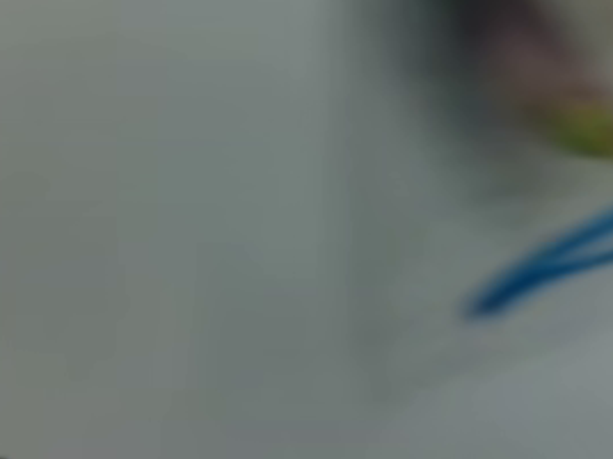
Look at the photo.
Depth to the surface at (435, 272), please. A rough figure will do. Tell me briefly.
The surface at (435, 272) is at a depth of 0.50 meters.
Determine the distance from the surface at (435, 272) to the surface at (330, 218). A rough figure will do. Tell me briefly.
The estimated distance from the surface at (330, 218) to the surface at (435, 272) is 0.05 meters.
So how far away from us is the surface at (595, 158) in this picture? A rough figure will do. Tell me briefly.
The camera sees the surface at (595, 158) at a depth of 0.51 meters.
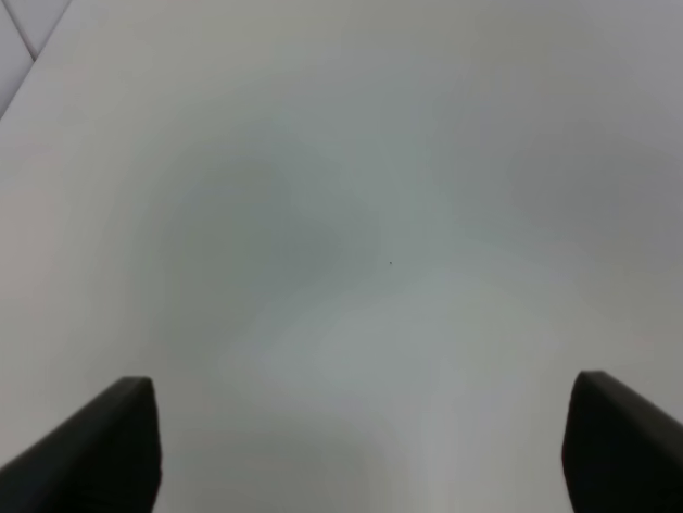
Depth to the surface at (184, 261), please. A rough figure will do. Tell me briefly.
The surface at (184, 261) is at a depth of 0.44 meters.
Determine the distance from the surface at (671, 14) to the surface at (557, 192). A rough figure will do. Tell me briefly.
The estimated distance from the surface at (557, 192) to the surface at (671, 14) is 0.23 meters.
So how far away from us is the surface at (671, 14) in this picture? A rough figure will do. Tell me briefly.
The camera sees the surface at (671, 14) at a depth of 0.57 meters.
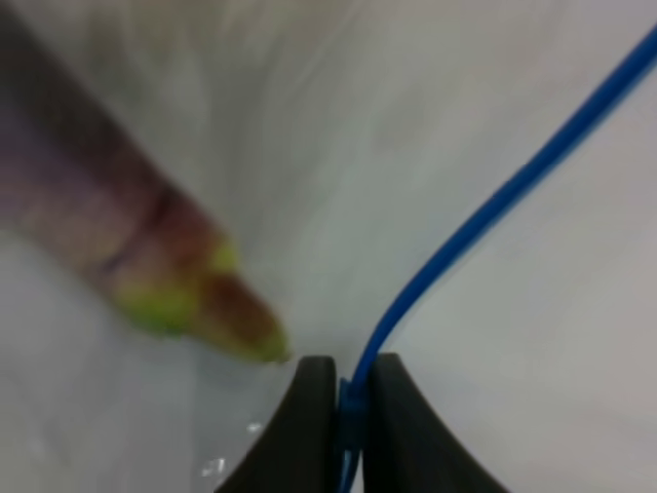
Depth to the surface at (600, 145), please. A rough figure will do. Tell me briefly.
The surface at (600, 145) is at a depth of 0.14 meters.
Determine the distance from the surface at (465, 136) to the surface at (600, 145). A rough figure will do. Tell me briefly.
The estimated distance from the surface at (600, 145) to the surface at (465, 136) is 0.03 meters.
So how far away from us is the surface at (300, 250) in this picture? A rough figure will do. Tell me briefly.
The camera sees the surface at (300, 250) at a depth of 0.16 meters.
